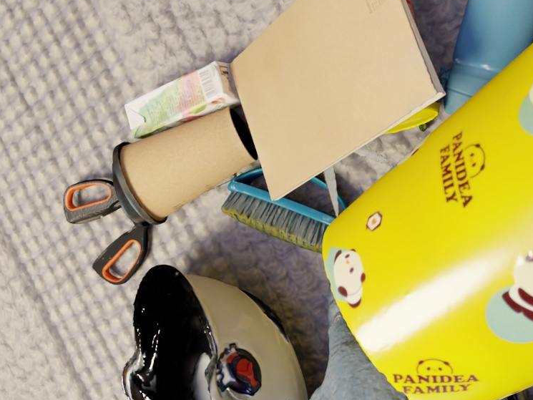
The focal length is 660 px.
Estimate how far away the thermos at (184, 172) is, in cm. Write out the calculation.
Opposite edges: (117, 196), (255, 148)
True size across the line of sight: about 14.9 cm
Apparent size = sqrt((255 - 117)^2 + (196 - 148)^2) = 146 px
Depth = focal length * true size / apparent size = 660 * 14.9 / 146 = 67.4 cm
